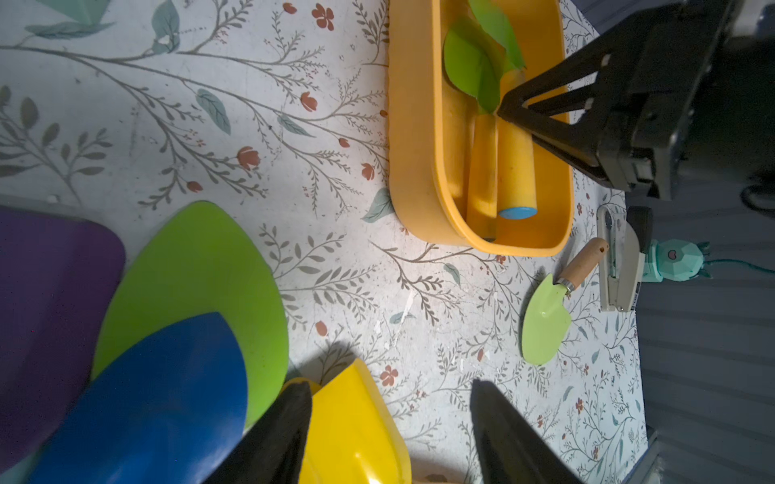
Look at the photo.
<question>Given the gripper's current pointing direction, how far ahead of the fingertips is the trowel seen at (547, 318)?</question>
<answer>Around 17.2 centimeters</answer>
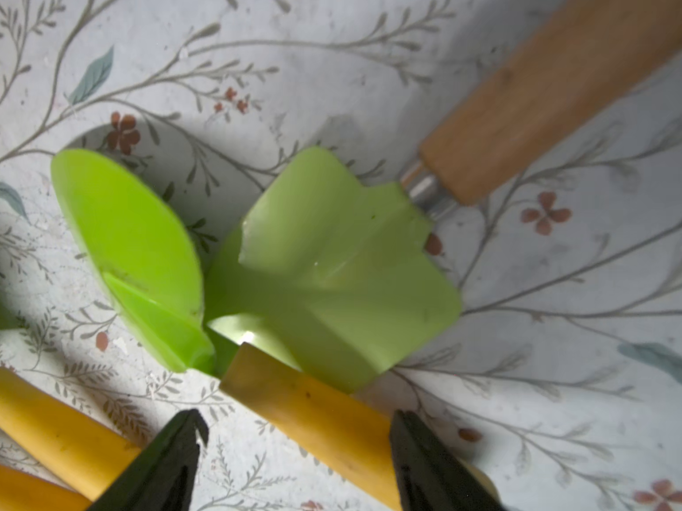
<question>Given the gripper's current pointing direction, how far ahead of the fingertips is the shovel seen at (324, 287)?</question>
<answer>Around 3.3 centimeters</answer>
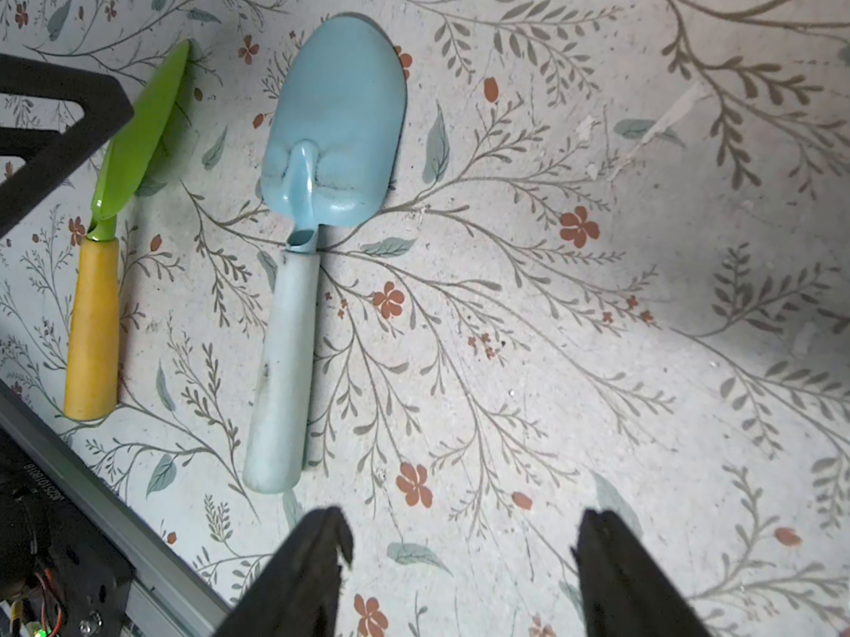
<question>Given the gripper's current pointing direction, how far ahead of the fingertips is the wooden handle seen at (93, 349)?</question>
<answer>Around 16.9 centimeters</answer>
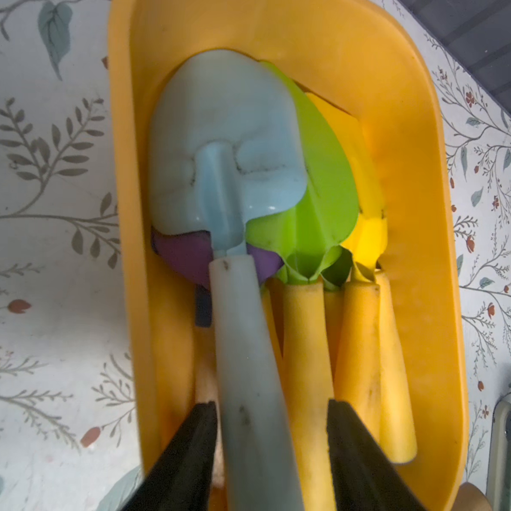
<question>Given the gripper's current pointing direction, how far ahead of the fingertips is the yellow shovel seen at (369, 372)?</question>
<answer>Around 3.7 centimeters</answer>
